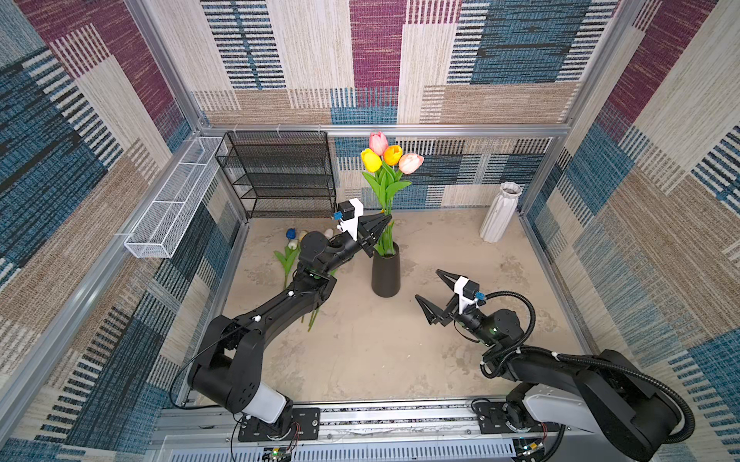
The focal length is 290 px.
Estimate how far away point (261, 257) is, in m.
1.076
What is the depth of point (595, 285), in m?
0.890
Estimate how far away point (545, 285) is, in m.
1.018
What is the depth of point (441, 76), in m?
0.863
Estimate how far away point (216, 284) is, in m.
1.049
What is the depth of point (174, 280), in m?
0.831
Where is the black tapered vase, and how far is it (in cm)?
(385, 272), 91.3 cm
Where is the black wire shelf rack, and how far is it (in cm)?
(273, 174), 112.6 cm
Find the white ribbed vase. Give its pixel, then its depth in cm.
(496, 221), 105.0 cm
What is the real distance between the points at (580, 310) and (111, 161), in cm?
135.3
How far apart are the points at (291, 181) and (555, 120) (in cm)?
97.0
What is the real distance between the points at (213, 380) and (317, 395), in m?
0.416
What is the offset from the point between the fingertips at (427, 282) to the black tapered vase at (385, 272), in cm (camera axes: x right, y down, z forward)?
-10.0, -0.9, 15.9
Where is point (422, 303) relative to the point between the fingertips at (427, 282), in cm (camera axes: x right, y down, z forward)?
-1.5, 4.7, -2.5
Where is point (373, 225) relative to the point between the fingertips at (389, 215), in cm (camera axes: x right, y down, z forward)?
-3.8, 2.7, -3.7
